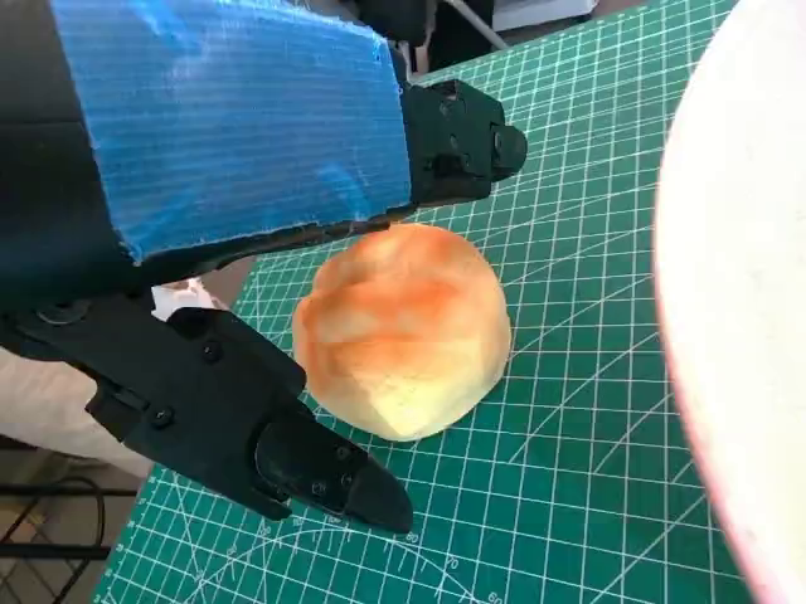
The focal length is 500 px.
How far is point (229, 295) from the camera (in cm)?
28.2
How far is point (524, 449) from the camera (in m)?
0.153
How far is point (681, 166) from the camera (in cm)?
6.5
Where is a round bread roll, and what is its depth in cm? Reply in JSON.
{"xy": [401, 327], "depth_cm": 14.6}
